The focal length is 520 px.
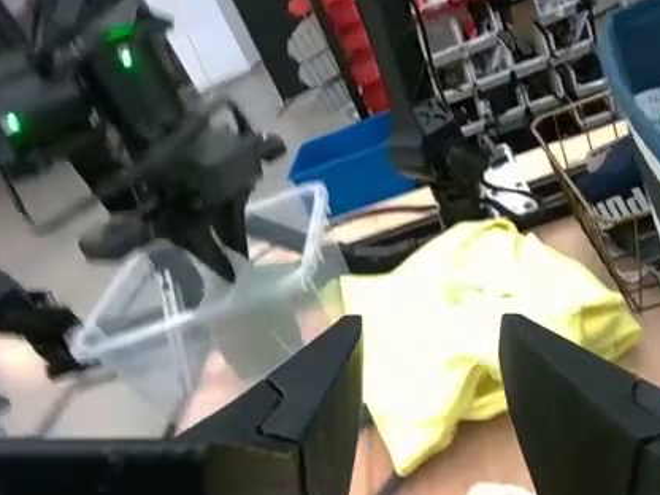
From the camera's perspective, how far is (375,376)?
1.469 ft

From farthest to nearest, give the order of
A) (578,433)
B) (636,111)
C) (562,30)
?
(562,30)
(636,111)
(578,433)

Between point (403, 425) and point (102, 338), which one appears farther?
point (102, 338)

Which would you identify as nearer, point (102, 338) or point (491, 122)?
point (102, 338)

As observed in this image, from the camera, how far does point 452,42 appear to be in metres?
2.031

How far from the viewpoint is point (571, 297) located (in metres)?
0.396

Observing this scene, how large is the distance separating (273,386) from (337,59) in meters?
2.632

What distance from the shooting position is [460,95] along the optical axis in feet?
7.047

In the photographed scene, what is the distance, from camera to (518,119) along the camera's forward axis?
2.196 metres

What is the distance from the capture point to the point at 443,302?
0.468 metres

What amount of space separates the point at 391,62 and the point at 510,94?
184.6 centimetres

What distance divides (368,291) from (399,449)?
183 millimetres

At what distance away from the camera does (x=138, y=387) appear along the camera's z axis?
536 millimetres

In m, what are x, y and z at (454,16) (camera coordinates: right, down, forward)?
(0.494, -0.912, 1.980)

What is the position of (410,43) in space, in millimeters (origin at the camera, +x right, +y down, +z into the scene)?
(82, -206, 512)

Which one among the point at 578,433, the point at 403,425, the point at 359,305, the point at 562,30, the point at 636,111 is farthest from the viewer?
the point at 562,30

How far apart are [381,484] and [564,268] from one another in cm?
24.3

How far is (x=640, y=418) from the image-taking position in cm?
5.9

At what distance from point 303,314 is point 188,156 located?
0.169 meters

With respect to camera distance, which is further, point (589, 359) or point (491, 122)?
point (491, 122)

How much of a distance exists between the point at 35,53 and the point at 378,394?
0.353m

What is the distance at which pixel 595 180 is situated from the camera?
0.450 m

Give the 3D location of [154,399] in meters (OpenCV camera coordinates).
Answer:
(-0.181, 0.158, 0.552)
